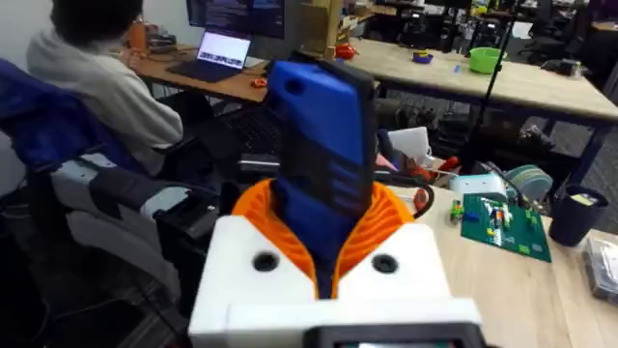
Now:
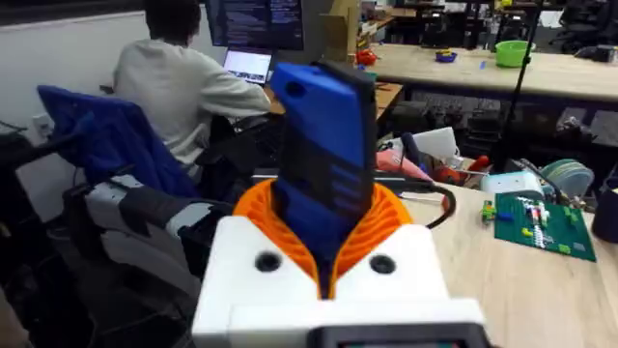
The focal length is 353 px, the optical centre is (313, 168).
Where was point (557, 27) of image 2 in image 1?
[526, 38]
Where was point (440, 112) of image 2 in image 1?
[413, 112]
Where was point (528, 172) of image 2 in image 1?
[494, 175]
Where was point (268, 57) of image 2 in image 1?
[247, 42]
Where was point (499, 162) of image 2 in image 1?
[467, 164]
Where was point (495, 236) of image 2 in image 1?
[462, 234]
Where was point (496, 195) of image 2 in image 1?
[464, 195]
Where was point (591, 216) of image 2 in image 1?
[549, 219]
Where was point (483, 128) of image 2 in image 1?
[452, 130]
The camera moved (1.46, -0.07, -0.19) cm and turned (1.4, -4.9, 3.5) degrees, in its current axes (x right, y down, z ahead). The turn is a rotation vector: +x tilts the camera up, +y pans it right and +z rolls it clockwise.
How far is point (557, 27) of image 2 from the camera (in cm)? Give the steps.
In image 1: (526, 38)
Lens distortion: small
With the camera's turn undone = (526, 38) rotated by (-1.4, 4.9, -3.5) degrees = (558, 26)
Parallax in x = 558 − 557 = 1 px, too small to triangulate
Depth by eye ≈ 466.3 cm
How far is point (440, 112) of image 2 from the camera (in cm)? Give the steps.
In image 1: (413, 112)
Lens distortion: small
With the camera's turn undone = (413, 112) rotated by (-1.4, 4.9, -3.5) degrees = (443, 112)
Parallax in x = 443 − 440 = 3 px, too small to triangulate
Depth by eye ≈ 268.8 cm
